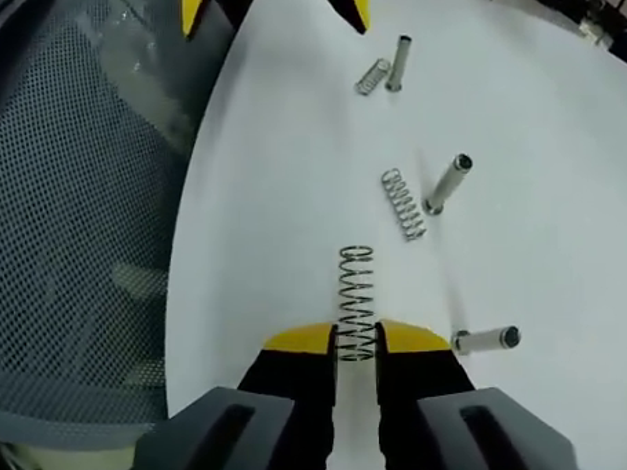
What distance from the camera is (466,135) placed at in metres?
0.229

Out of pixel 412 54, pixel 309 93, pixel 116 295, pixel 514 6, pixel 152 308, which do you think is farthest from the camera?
pixel 514 6

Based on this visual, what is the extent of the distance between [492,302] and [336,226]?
0.402 feet

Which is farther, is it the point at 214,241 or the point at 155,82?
the point at 155,82

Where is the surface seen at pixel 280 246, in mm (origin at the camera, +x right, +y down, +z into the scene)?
(-22, 7, 192)

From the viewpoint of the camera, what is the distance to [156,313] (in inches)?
8.15

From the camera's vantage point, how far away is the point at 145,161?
0.212 m

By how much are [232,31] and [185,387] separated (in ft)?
1.249

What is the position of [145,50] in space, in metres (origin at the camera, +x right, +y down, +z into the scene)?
(-0.162, -0.160, 0.197)

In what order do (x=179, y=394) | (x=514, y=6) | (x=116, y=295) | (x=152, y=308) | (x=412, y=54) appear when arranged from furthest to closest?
(x=514, y=6)
(x=412, y=54)
(x=152, y=308)
(x=116, y=295)
(x=179, y=394)

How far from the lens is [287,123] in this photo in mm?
232

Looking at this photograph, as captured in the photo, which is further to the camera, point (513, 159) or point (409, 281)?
point (513, 159)

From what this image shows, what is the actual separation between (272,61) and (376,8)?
0.206 metres

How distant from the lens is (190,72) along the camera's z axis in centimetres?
25.3

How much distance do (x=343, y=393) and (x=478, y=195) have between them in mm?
177

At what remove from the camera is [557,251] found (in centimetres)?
18.4

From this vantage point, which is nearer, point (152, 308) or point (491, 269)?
point (491, 269)

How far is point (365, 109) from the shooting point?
23.8cm

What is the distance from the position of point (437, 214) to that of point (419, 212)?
14mm

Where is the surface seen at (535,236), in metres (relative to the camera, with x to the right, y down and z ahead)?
(0.180, 0.007, 0.190)

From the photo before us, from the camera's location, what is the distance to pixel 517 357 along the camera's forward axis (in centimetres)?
15.6

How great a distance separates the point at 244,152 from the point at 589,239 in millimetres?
326

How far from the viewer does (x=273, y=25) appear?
0.300 metres
